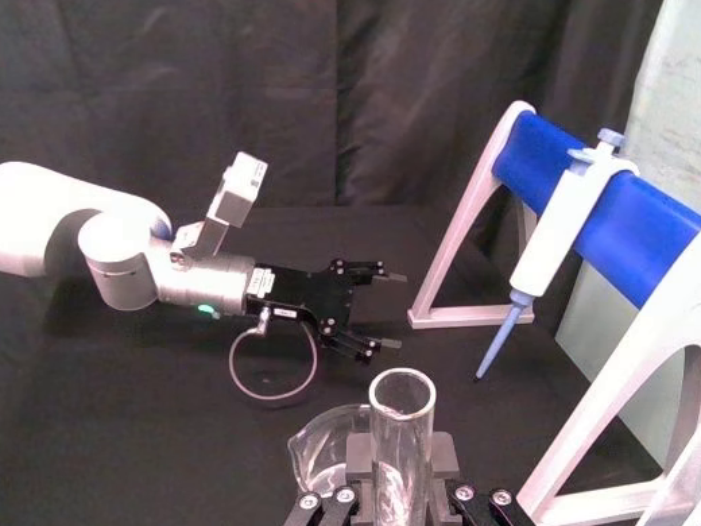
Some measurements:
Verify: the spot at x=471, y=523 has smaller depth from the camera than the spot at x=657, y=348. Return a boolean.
True
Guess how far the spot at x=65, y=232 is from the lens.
496 millimeters.
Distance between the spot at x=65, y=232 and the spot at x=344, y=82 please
491 millimeters.
